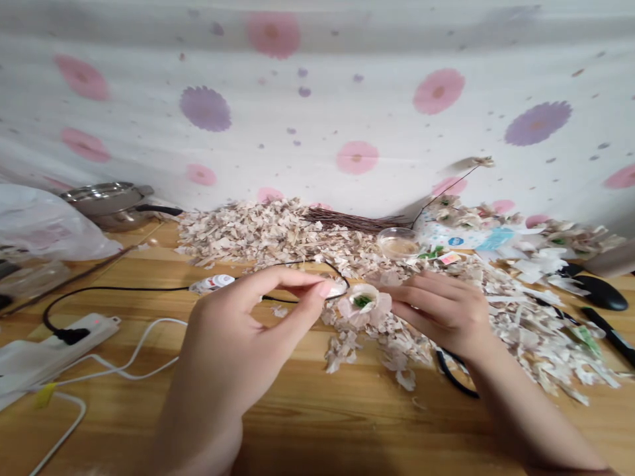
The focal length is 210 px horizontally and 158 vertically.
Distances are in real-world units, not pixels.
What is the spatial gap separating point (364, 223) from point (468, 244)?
0.855 feet

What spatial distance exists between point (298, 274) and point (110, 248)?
0.588 m

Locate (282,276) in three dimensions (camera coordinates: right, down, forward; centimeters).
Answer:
(-2.3, 3.3, 13.6)

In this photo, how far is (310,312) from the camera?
12.7cm

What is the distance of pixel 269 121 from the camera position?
1.309 feet

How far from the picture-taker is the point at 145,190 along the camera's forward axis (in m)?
0.544

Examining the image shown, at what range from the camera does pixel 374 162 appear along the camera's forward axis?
18.01 inches

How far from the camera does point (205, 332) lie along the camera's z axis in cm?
10.6

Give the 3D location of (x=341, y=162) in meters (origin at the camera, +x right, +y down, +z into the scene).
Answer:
(0.054, -0.225, 0.463)

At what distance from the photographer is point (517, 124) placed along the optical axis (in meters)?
0.369

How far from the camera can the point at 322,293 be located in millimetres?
141

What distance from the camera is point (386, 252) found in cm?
48.9

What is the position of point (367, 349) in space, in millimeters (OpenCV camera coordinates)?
(81, 238, 341)

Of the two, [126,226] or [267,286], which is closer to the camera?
[267,286]

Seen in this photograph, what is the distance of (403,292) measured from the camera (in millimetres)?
170

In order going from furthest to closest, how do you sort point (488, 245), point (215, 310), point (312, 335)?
point (488, 245) → point (312, 335) → point (215, 310)

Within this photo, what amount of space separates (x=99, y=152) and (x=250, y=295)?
677 millimetres

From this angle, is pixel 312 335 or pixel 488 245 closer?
pixel 312 335

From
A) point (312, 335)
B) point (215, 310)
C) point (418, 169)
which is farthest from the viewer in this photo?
point (418, 169)

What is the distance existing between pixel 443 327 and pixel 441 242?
0.419m

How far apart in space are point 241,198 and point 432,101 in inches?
19.54

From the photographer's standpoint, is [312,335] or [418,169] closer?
[312,335]

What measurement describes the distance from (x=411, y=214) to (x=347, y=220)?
0.190 metres
